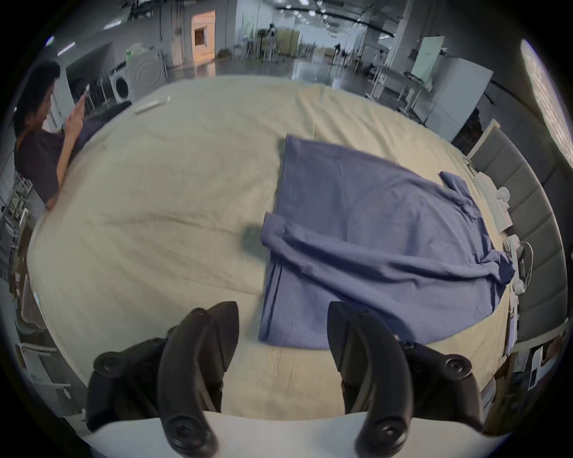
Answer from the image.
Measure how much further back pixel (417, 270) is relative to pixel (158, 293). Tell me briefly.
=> The extra depth of pixel (417, 270) over pixel (158, 293) is 4.4 centimeters.
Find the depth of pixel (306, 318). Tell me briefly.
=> The camera is separated from pixel (306, 318) by 14.7 centimeters.
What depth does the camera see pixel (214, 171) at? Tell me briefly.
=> By my estimate, pixel (214, 171) is 22.2 centimeters from the camera.
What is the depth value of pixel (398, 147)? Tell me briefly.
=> In camera coordinates, pixel (398, 147) has a depth of 34.9 centimeters.
